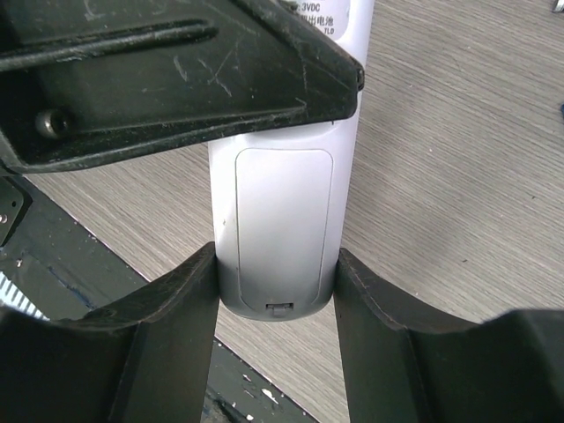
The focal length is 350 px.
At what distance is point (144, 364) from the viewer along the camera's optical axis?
0.065m

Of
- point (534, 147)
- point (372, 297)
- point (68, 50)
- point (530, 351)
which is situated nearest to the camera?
point (530, 351)

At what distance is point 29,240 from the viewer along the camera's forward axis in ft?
1.206

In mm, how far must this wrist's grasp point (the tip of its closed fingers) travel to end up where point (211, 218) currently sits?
175

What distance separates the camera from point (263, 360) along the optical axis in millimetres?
295

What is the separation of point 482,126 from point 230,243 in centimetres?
22.7

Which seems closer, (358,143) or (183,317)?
(183,317)

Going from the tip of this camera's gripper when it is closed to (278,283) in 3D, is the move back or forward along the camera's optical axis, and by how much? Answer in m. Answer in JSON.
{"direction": "back", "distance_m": 0.028}

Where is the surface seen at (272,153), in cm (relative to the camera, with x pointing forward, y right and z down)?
(10.0, -0.3, -1.7)

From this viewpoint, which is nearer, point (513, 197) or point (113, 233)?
point (513, 197)

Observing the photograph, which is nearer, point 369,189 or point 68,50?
point 68,50

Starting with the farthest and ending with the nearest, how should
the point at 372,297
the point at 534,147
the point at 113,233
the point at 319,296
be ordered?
the point at 113,233 → the point at 534,147 → the point at 319,296 → the point at 372,297

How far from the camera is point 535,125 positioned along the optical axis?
0.245 meters

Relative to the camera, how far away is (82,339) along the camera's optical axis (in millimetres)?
46

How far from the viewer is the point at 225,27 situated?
72 millimetres

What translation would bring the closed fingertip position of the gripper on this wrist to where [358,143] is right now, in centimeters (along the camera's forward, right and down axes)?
(12.9, 6.3, -7.3)

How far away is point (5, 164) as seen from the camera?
7.5 centimetres

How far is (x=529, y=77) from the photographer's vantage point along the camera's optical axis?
246mm

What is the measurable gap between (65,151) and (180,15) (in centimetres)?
4.1

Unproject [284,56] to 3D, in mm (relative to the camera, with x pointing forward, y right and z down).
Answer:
(76, 0, -34)

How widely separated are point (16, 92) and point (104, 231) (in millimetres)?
301

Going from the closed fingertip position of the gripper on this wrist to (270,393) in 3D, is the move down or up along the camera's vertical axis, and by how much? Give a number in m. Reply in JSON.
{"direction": "down", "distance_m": 0.137}

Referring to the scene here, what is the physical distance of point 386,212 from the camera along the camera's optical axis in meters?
0.271

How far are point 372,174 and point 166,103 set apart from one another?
217 mm

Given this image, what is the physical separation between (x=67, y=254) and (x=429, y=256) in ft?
1.140

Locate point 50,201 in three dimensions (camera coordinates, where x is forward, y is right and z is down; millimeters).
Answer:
(362, -247, -10)

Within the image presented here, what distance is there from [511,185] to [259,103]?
23.9 centimetres
